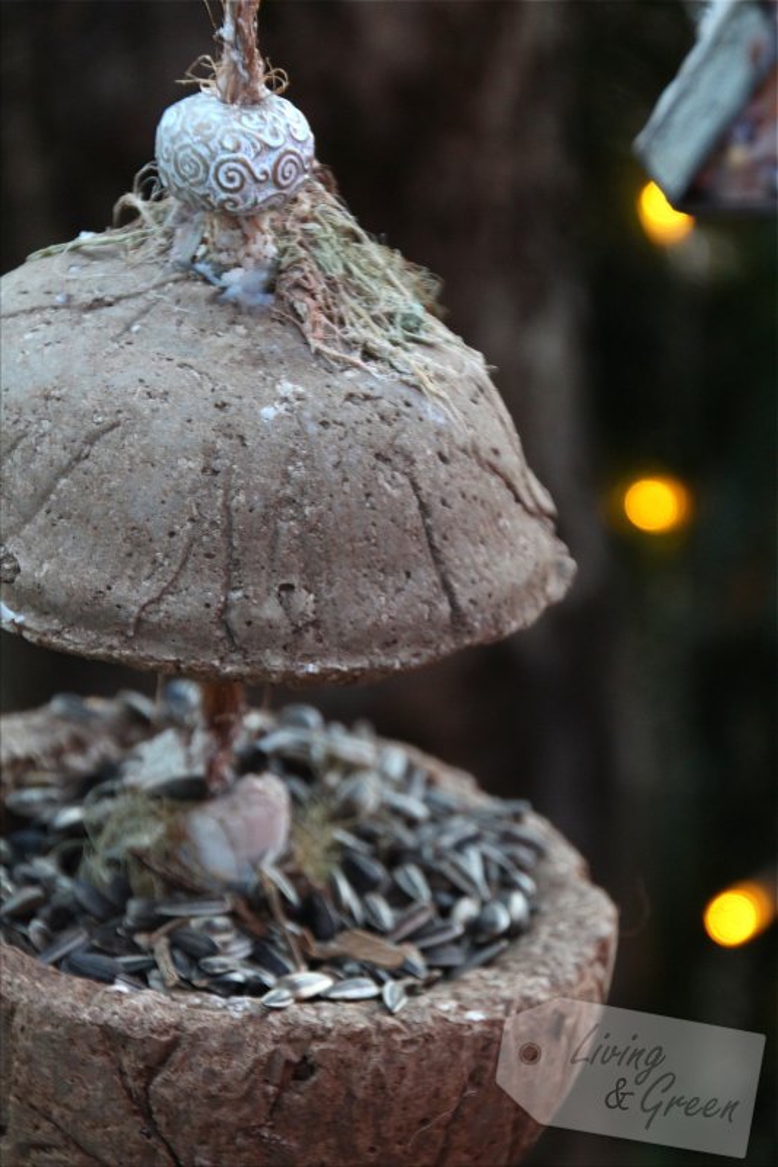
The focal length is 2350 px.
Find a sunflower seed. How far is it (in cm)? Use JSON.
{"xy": [193, 908], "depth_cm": 37.4}
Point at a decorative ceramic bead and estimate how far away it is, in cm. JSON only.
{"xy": [234, 153], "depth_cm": 33.7}
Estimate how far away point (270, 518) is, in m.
0.34
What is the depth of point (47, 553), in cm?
33.8
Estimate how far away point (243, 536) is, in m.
0.34
